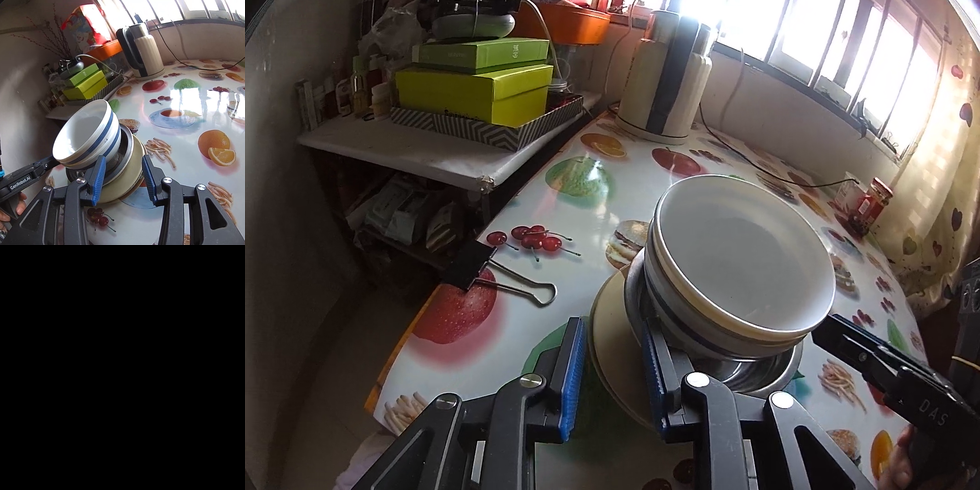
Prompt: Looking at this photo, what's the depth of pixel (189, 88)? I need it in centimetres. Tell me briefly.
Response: Somewhere near 29.3 cm.

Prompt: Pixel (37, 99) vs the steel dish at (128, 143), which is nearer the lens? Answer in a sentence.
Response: The steel dish at (128, 143) is in front.

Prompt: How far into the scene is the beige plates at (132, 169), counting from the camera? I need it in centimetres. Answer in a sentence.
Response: The camera is 15.8 cm from the beige plates at (132, 169).

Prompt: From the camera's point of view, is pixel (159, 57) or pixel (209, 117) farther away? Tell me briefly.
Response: Probably pixel (159, 57).

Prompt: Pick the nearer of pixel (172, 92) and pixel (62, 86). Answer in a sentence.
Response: The closer one is pixel (172, 92).

